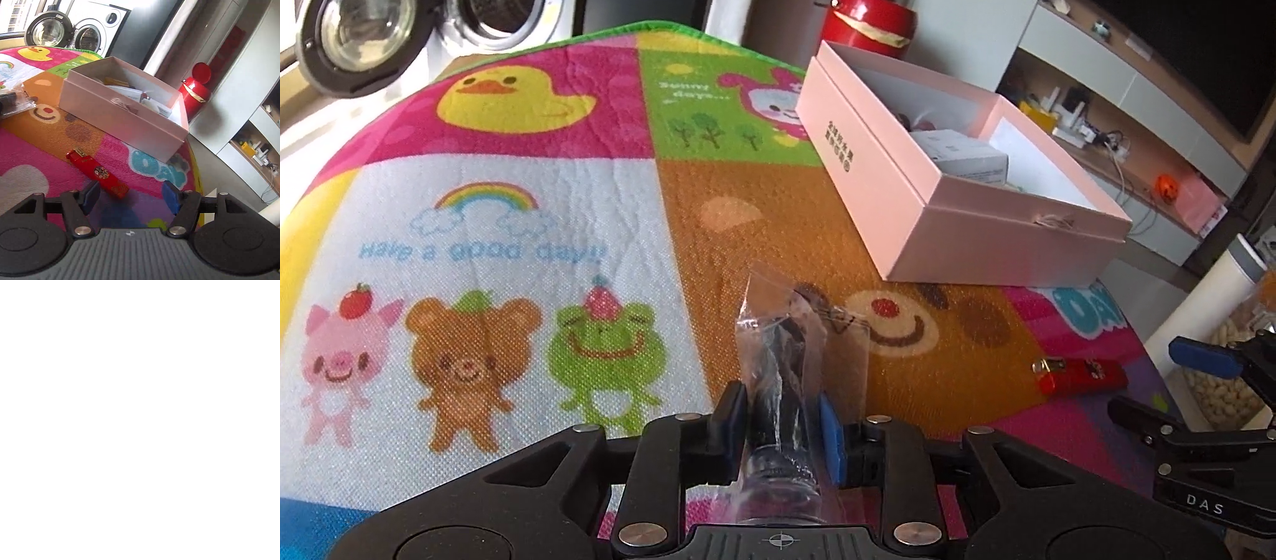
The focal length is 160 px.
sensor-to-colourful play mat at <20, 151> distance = 14.8 cm
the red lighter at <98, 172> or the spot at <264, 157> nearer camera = the red lighter at <98, 172>
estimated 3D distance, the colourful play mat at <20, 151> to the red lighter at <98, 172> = 9.7 cm
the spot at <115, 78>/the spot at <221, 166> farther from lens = the spot at <221, 166>
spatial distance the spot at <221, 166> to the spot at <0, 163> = 183.3 cm
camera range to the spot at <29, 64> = 29.0 cm
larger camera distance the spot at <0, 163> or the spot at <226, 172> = the spot at <226, 172>
